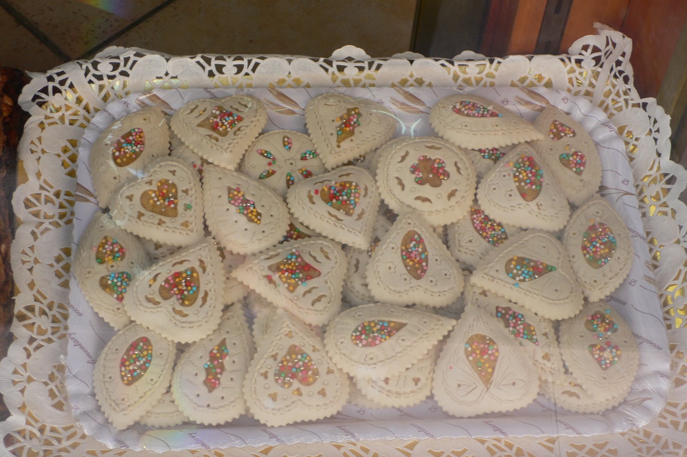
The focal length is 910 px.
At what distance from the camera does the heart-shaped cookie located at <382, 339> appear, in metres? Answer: 0.611 metres.
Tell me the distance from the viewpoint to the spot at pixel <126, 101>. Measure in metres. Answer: Maybe 0.732 metres.
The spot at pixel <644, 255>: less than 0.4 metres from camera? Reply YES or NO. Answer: NO
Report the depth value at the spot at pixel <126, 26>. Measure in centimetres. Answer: Close to 83.0 centimetres.
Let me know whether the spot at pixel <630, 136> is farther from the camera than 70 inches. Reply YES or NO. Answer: NO
